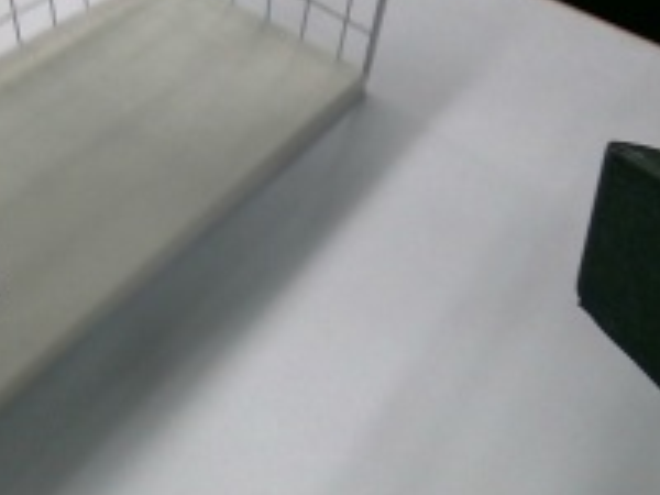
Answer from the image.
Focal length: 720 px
Q1. Which is farther away in this picture, the spot at pixel [457, 447] or the spot at pixel [120, 34]?
A1. spot at pixel [120, 34]

Q2. Which one is more in the foreground, the spot at pixel [364, 209] or the spot at pixel [470, 80]?
A2. spot at pixel [364, 209]

Q3. How far from the spot at pixel [120, 34] is the spot at pixel [506, 160]? Answer in centimeters. Digits only.
A3. 21.9

Q4. What is the depth value of the spot at pixel [242, 67]? Answer in centimeters. Digits only.
A4. 37.8

Q5. From where this photo was taken, how far away is the spot at pixel [506, 160]? Answer in centimeters. Digits only.
A5. 38.6

Q6. Could you estimate how far the spot at pixel [183, 351] is from the camera? Answer in centimeters. Digits only.
A6. 28.5

